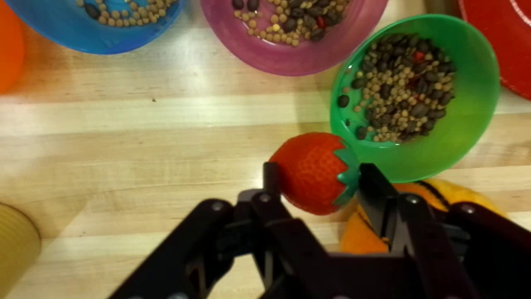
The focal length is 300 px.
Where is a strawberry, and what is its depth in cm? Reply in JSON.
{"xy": [310, 174], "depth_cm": 14.9}
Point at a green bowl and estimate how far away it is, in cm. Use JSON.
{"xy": [473, 121], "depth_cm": 22.8}
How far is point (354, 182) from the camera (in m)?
0.154
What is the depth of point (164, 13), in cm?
22.0
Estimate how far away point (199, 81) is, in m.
0.244
